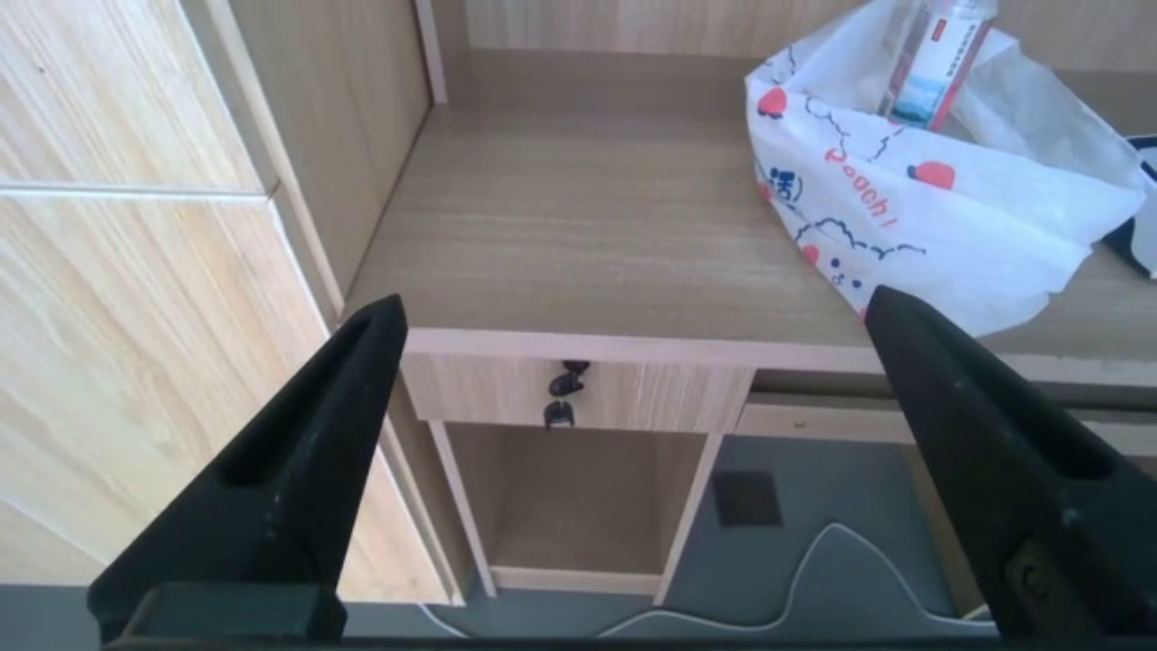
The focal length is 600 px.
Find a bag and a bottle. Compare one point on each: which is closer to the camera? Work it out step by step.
Bag: pixel (926, 214), depth ≈ 39.7 cm
Bottle: pixel (953, 46), depth ≈ 46.5 cm
Compare the depths: 39.7 < 46.5
Closer to the camera: bag
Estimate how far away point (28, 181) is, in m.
0.346
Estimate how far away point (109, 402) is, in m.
0.514
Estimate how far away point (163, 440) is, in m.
0.559
